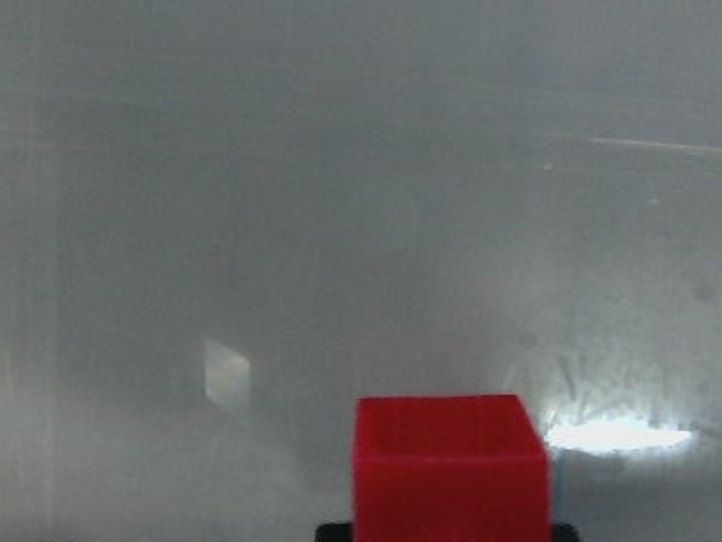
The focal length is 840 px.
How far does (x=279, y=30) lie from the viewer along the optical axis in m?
0.174

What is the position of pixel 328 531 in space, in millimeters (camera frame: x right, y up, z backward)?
(-6, -48, -155)

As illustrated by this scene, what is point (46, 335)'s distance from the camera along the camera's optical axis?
183 mm

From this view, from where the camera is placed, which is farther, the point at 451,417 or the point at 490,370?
the point at 490,370

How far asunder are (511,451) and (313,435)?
0.191 ft

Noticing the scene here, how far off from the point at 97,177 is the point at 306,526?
89 millimetres

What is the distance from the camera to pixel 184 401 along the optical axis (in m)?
0.185

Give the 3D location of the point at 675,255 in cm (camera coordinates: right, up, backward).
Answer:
(6.9, 0.3, -18.2)

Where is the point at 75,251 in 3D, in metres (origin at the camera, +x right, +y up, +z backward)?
(-0.060, 0.004, -0.180)

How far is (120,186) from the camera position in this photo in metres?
0.178

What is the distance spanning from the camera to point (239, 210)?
17.9 cm

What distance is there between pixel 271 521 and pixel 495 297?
0.232 feet

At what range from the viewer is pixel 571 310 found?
0.601ft

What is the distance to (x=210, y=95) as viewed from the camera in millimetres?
176

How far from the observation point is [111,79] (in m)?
0.175

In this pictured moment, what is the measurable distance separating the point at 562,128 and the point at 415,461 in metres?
0.081

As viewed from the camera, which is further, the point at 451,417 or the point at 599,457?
the point at 599,457

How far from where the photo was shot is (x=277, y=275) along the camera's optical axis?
18.1 centimetres

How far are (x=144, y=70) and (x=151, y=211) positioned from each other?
29 mm
